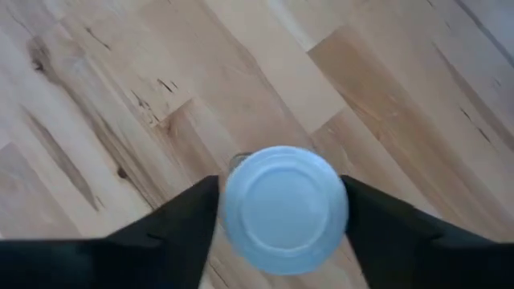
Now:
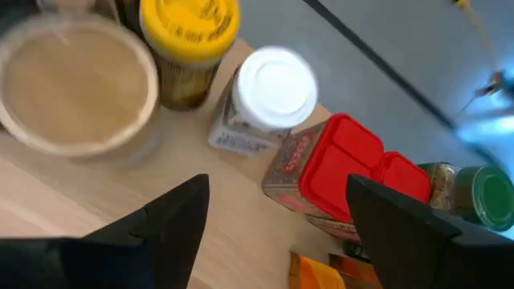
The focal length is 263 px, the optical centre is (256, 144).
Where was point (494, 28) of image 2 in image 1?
out of view
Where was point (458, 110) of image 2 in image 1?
out of view
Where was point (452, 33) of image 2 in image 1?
out of view
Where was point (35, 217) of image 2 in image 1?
out of view
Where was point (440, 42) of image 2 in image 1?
out of view
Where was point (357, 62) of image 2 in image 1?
out of view
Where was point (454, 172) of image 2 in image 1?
out of view
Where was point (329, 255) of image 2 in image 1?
out of view
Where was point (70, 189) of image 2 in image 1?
out of view
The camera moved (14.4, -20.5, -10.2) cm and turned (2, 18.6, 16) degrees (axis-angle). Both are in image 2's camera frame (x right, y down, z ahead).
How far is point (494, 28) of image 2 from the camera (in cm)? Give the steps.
Match in image 1: out of view, so can't triangulate
Depth by eye: about 200.2 cm
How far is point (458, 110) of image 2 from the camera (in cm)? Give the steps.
Match in image 1: out of view, so can't triangulate
Depth by eye: about 169.9 cm
